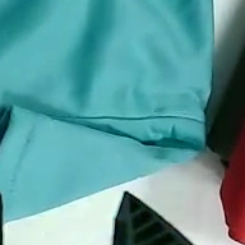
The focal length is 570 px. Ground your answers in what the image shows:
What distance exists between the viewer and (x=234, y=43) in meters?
0.26

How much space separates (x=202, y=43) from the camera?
246 millimetres

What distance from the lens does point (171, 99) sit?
249mm

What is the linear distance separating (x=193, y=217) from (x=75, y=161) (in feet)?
0.21

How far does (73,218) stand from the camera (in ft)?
0.86

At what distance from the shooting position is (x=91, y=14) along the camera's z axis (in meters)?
0.23

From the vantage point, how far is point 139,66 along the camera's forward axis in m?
0.24

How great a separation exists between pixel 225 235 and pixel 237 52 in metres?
0.09

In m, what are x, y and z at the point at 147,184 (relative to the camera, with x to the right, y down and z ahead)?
(0.011, 0.028, 0.267)

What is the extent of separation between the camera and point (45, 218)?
0.856ft

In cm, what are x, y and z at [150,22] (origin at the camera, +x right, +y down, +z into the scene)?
(1.1, -4.1, 23.8)

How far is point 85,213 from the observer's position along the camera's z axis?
0.26m

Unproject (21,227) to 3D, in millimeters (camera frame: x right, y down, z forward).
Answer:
(-46, 48, 259)

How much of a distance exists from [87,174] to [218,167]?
63 mm

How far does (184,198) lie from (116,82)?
68 millimetres

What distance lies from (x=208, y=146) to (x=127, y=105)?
0.04 metres

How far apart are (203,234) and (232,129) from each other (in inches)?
2.18

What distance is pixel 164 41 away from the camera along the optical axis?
0.24 metres
